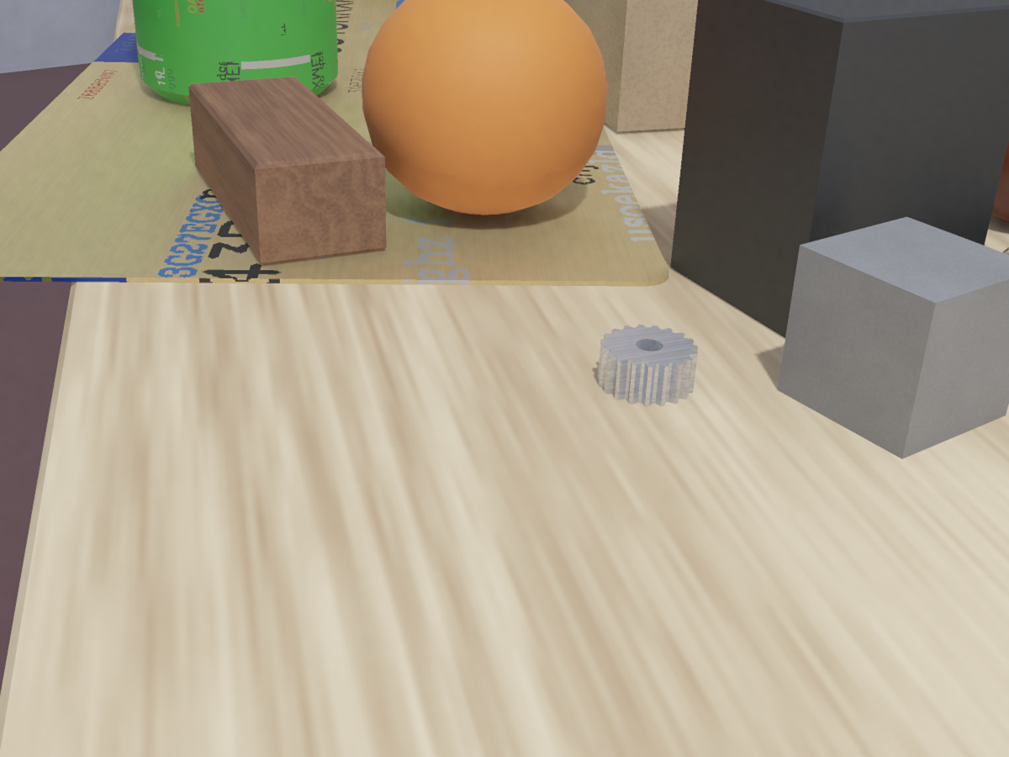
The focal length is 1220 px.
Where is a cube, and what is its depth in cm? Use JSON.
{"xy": [900, 334], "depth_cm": 27.3}
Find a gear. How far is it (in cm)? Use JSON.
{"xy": [647, 365], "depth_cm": 29.6}
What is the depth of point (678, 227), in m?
0.372
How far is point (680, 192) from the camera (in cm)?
36.7
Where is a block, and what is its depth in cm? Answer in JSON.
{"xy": [288, 170], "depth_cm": 35.6}
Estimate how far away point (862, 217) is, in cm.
32.6
